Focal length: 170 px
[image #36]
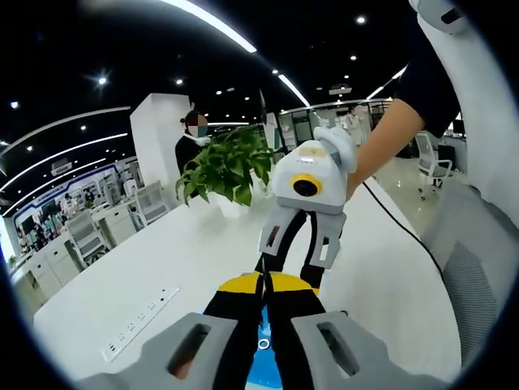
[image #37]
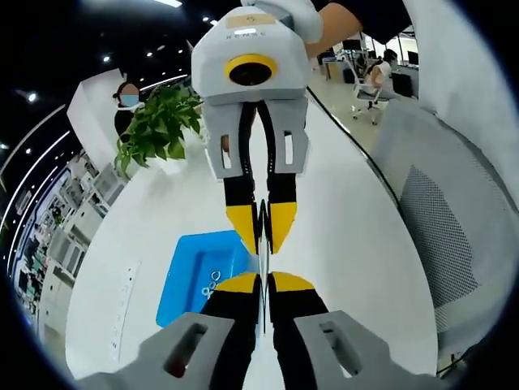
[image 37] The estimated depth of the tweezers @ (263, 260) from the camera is thirteen centimetres.
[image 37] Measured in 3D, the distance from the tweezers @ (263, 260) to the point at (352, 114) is two hundred ninety-nine centimetres.
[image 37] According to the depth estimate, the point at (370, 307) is fifteen centimetres from the camera.
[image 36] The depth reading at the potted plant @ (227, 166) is fifty-four centimetres.
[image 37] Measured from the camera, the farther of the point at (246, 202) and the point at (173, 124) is the point at (173, 124).
